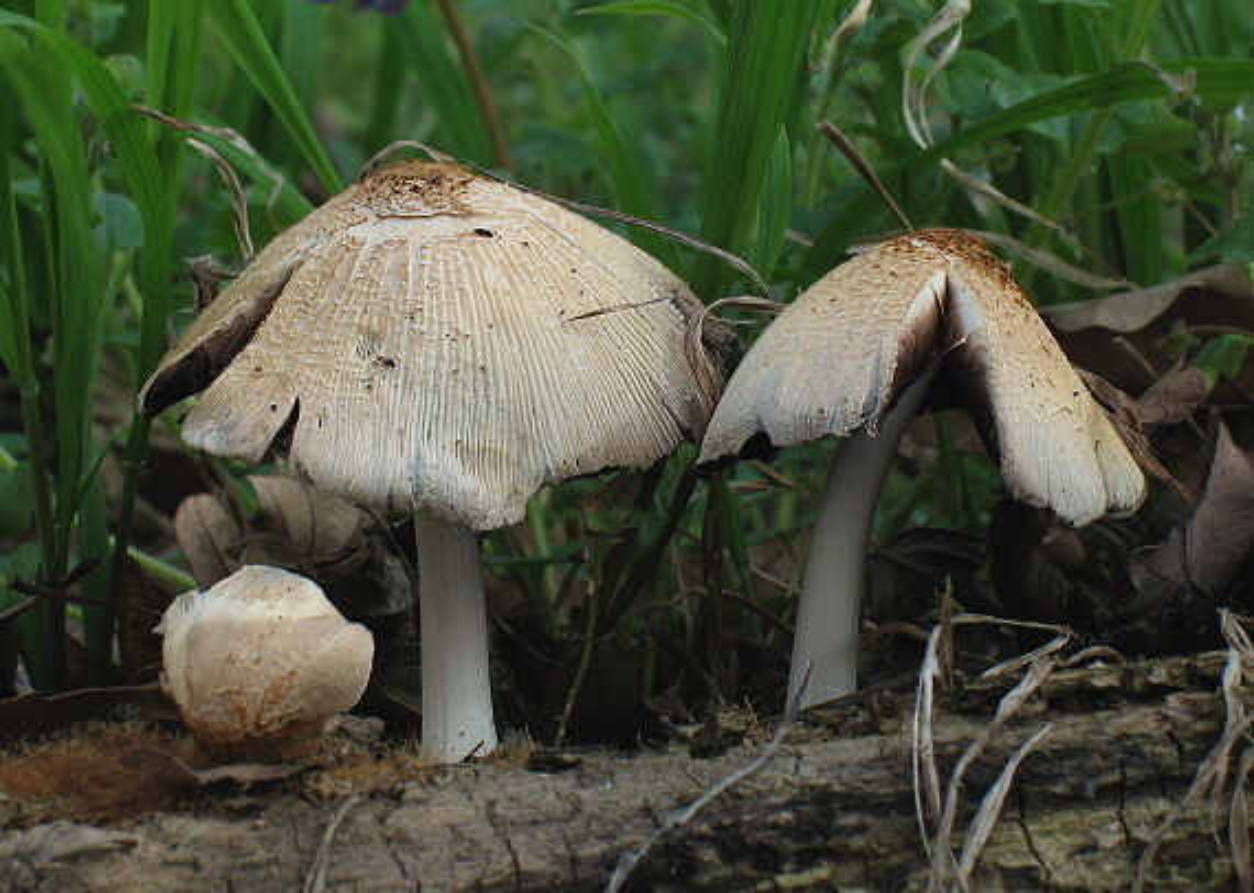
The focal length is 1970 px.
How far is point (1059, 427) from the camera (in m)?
0.21
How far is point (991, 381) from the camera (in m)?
0.21
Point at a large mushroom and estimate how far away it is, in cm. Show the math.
Location: (443, 379)
Endpoints: (179, 344), (707, 414)
Apparent size = sqrt((707 - 179)^2 + (414 - 344)^2) = 533 px
Physical size ≈ 5.9 cm
Depth = focal length * physical size / apparent size = 1970 * 5.9 / 533 = 21.8 cm
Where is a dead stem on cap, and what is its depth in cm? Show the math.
Location: (641, 225)
Endpoints: (467, 166), (768, 287)
Apparent size = sqrt((768 - 467)^2 + (287 - 166)^2) = 324 px
Physical size ≈ 3.9 cm
Depth = focal length * physical size / apparent size = 1970 * 3.9 / 324 = 23.7 cm
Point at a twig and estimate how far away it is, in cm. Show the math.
Location: (863, 170)
Endpoints: (823, 122), (911, 227)
Apparent size = sqrt((911 - 823)^2 + (227 - 122)^2) = 137 px
Physical size ≈ 1.7 cm
Depth = focal length * physical size / apparent size = 1970 * 1.7 / 137 = 24.4 cm
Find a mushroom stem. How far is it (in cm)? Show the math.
Location: (845, 557)
Endpoints: (806, 702), (925, 372)
Apparent size = sqrt((925 - 806)^2 + (702 - 372)^2) = 351 px
Physical size ≈ 4.1 cm
Depth = focal length * physical size / apparent size = 1970 * 4.1 / 351 = 23.0 cm
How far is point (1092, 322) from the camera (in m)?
0.27
